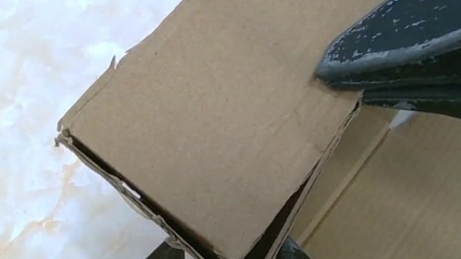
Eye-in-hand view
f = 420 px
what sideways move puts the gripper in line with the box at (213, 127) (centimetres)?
0.4 cm to the left
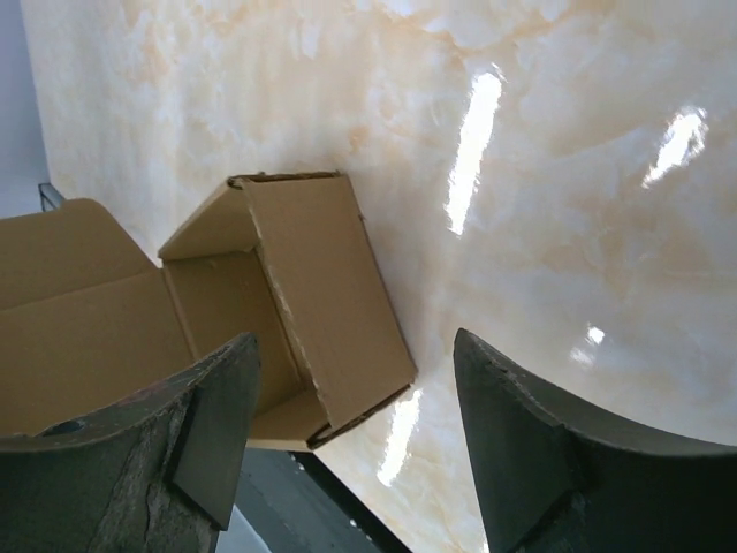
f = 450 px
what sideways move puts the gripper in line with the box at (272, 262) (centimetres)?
3.5 cm to the left
